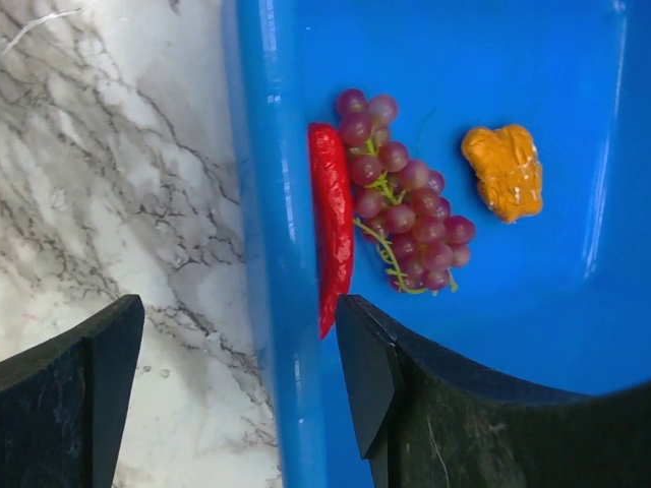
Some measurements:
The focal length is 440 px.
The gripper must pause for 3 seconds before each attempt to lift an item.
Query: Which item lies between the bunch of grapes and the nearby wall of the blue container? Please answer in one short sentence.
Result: A long red item resembling a chili pepper lies between them.
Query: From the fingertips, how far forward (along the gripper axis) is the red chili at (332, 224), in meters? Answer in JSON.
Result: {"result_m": 0.092}
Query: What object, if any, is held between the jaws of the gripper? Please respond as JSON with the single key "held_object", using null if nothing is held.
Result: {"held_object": null}
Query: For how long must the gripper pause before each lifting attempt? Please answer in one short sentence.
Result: The gripper must pause for 3 seconds.
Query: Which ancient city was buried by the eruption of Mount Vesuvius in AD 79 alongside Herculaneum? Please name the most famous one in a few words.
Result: The city of Pompeii
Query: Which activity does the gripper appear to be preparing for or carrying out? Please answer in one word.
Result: Picking
